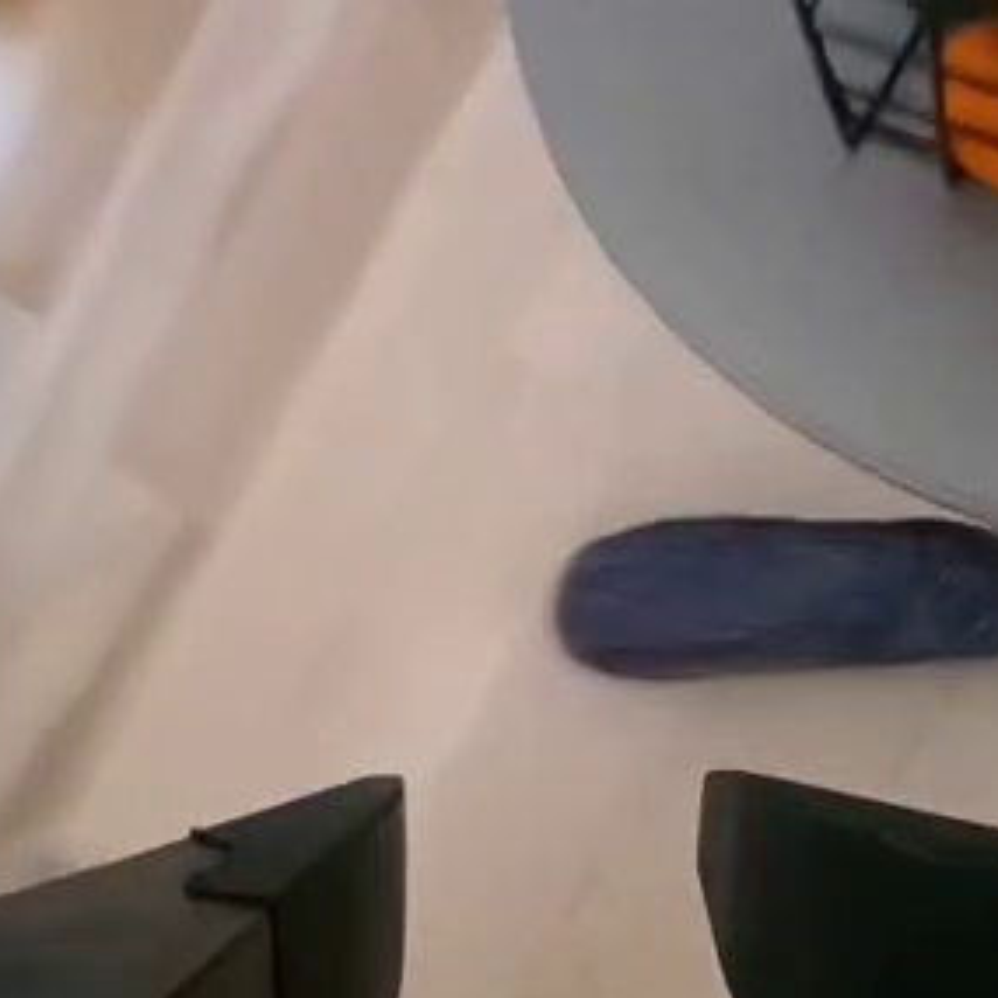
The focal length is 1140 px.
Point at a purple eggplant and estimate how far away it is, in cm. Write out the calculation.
Location: (698, 597)
Edges: (982, 530), (982, 656)
Apparent size = 656 - 530 = 126 px
Actual size ~ 3.2 cm
Distance = focal length * actual size / apparent size = 1140 * 3.2 / 126 = 29.0 cm
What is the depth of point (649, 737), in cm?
34.1
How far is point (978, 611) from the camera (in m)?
0.278
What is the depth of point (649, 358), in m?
0.348
